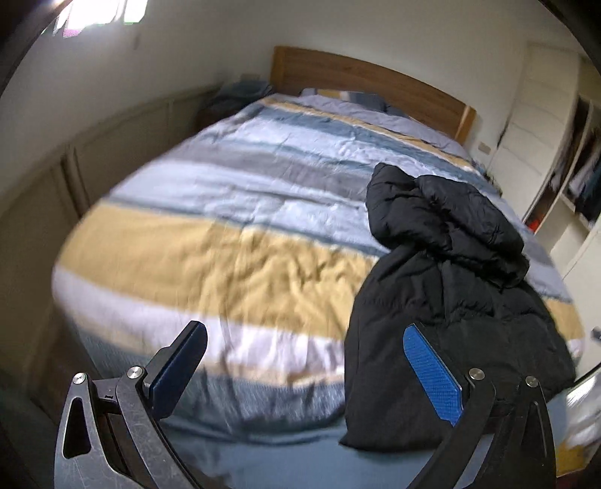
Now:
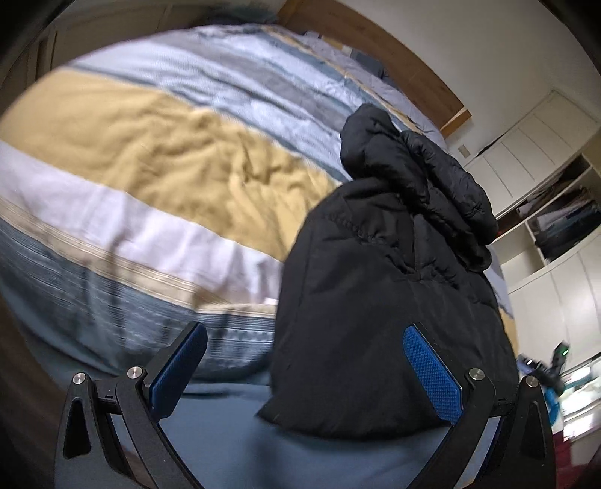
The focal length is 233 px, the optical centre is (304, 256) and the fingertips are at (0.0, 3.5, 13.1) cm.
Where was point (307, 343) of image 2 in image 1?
[365, 395]
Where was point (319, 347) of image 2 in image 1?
[372, 396]
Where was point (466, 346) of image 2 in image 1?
[495, 366]
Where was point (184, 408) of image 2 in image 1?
[289, 450]
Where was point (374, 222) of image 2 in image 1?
[404, 291]
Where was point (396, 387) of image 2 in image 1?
[426, 411]
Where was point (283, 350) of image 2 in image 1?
[351, 401]
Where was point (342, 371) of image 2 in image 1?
[388, 409]
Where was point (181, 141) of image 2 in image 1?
[245, 265]
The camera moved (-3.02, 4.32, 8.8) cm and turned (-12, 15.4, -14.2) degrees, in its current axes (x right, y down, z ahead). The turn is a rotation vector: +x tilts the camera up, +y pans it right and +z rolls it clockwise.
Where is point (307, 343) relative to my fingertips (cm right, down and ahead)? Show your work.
Same point in image 1: (365, 395)
Lens distortion: too large to triangulate
Depth ~ 15.0 cm
Right of the camera ~ 0.2 cm
Down from the camera ~ 5.9 cm
From the fingertips = (right, down, depth) - fingertips = (0.2, 5.9, 15.0) - (0.0, 3.5, 13.1) = (0.2, 2.4, 1.9) cm
Between the fingers? no
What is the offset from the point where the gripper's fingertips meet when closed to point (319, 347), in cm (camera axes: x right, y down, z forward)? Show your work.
Same point in image 1: (372, 396)
Lens distortion: too large to triangulate
Depth ~ 14.7 cm
Right of the camera ~ 1.0 cm
Down from the camera ~ 6.1 cm
From the fingertips = (right, down, depth) - fingertips = (1.0, 6.1, 14.7) - (0.0, 3.5, 13.1) = (1.0, 2.6, 1.6) cm
Between the fingers? no
